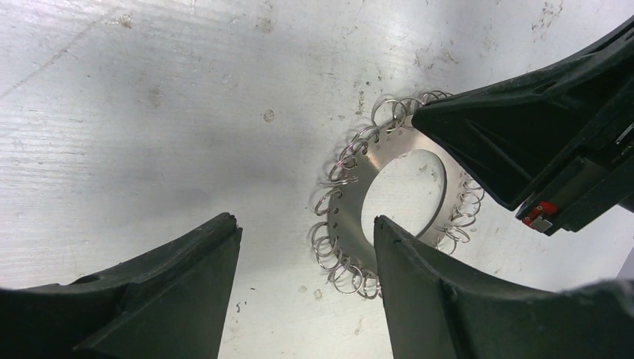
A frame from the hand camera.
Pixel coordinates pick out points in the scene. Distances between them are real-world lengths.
Any idea how far the spot at pixel [336, 137] is from the spot at pixel [305, 191]? Round it.
approx. 4 cm

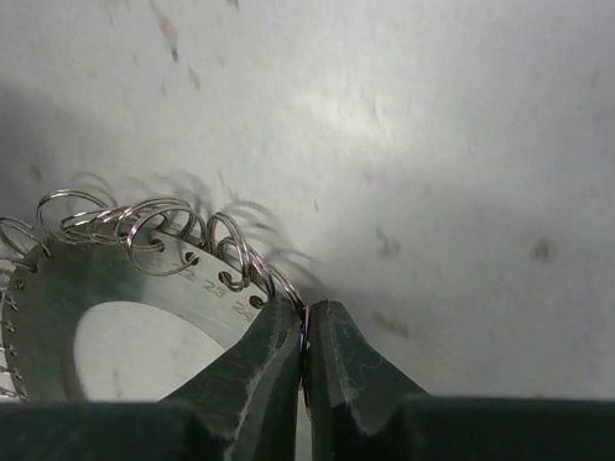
Any idea how far the spot at pixel [225, 22] is from the spot at pixel [17, 235]? Round it.
approx. 11 cm

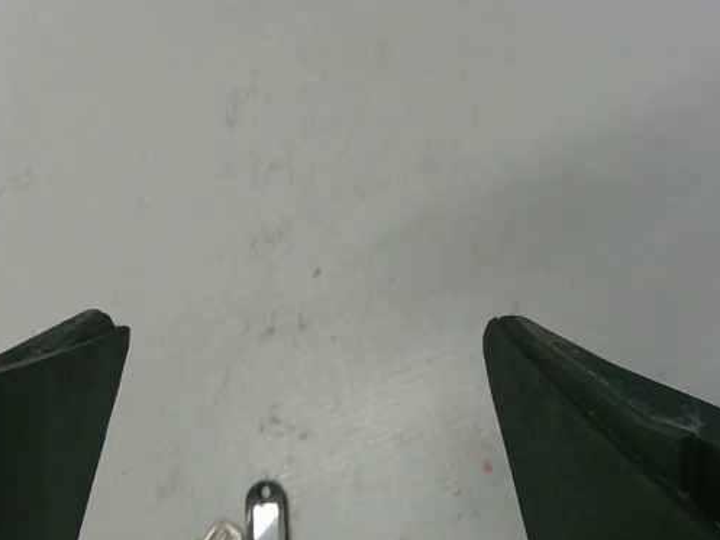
Any idea how far the spot at pixel [645, 394] is from the spot at pixel [675, 83]? Round it.
approx. 27 cm

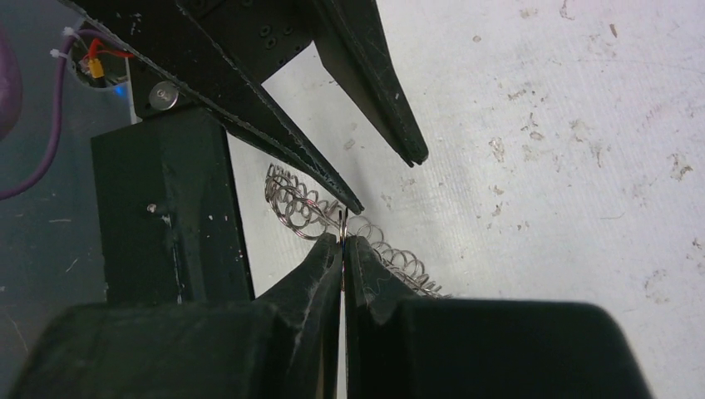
Any idea how far the spot at pixel [682, 331] is from the spot at pixel [541, 115]? Round it.
approx. 19 cm

